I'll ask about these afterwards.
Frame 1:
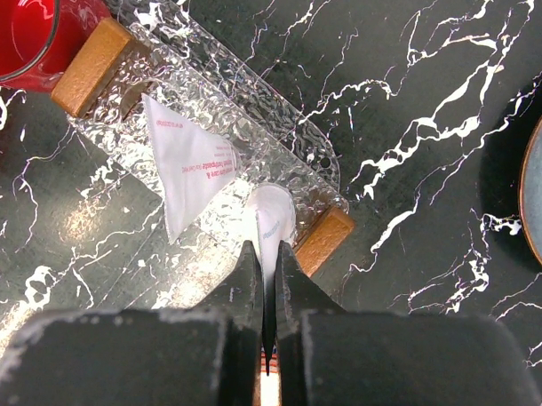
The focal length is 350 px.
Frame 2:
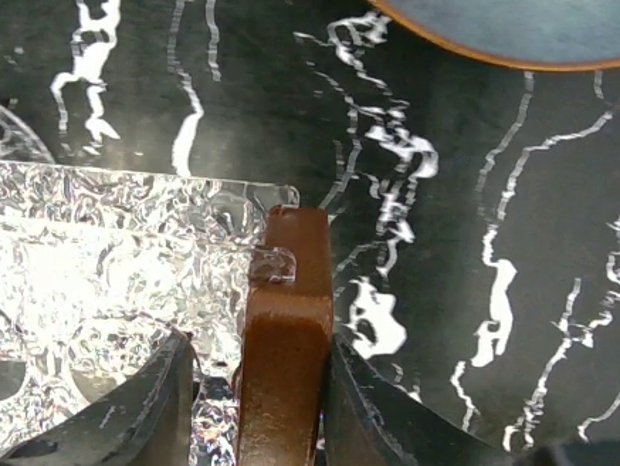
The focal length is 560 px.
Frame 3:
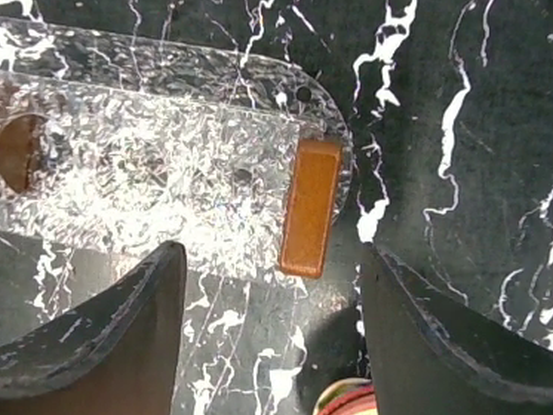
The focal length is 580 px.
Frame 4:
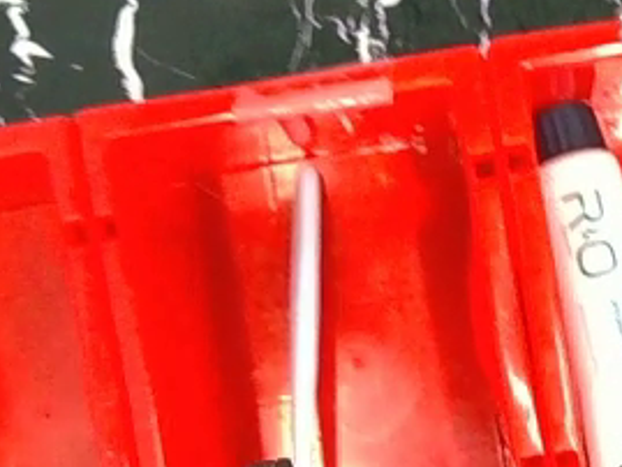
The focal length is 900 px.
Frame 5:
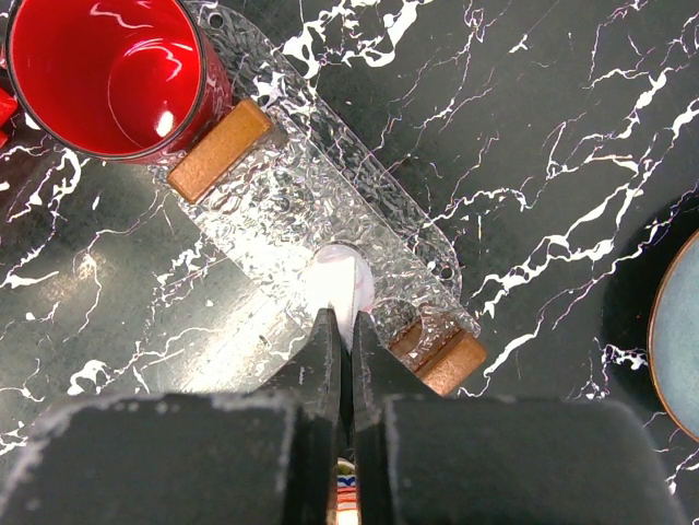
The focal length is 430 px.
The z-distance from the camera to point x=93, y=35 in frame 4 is 14 inches.
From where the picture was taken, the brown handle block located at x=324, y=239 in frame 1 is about 8 inches away.
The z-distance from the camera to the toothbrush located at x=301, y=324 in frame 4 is 12 inches.
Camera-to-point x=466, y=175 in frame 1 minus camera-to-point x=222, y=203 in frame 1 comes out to 3 inches.
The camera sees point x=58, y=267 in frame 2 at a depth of 5 inches.
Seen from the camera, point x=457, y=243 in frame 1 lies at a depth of 12 inches.
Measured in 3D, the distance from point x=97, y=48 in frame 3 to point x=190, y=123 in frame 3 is 4 inches.
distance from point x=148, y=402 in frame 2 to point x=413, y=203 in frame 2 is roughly 7 inches
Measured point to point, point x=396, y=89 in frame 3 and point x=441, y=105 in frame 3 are 1 inch apart.
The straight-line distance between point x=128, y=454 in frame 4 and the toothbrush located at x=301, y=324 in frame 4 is 3 inches.
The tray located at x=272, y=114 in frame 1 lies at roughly 11 inches from the camera.
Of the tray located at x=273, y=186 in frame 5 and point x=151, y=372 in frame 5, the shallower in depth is the tray located at x=273, y=186 in frame 5.
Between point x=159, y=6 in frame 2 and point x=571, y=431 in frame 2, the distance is 10 inches.
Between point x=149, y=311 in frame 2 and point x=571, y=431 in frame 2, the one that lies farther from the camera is point x=571, y=431 in frame 2.
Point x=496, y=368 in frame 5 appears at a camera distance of 13 inches.
